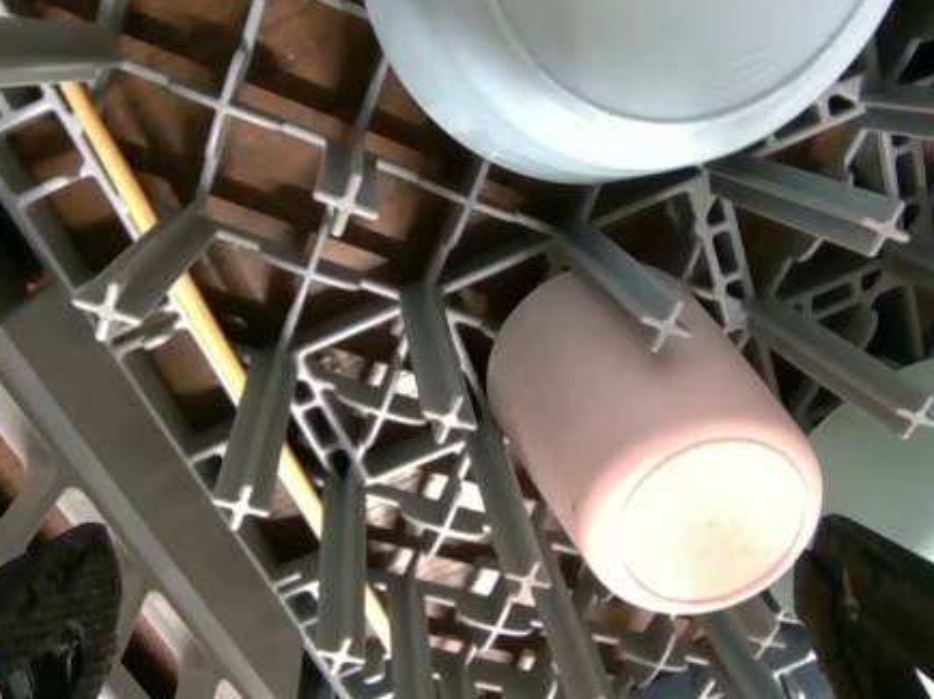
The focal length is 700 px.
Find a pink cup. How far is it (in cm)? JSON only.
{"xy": [661, 448], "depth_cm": 15.0}
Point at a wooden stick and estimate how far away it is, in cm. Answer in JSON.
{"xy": [203, 321], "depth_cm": 22.0}
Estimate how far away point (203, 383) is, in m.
0.245
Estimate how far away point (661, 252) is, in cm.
24.2
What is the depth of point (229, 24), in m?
0.209
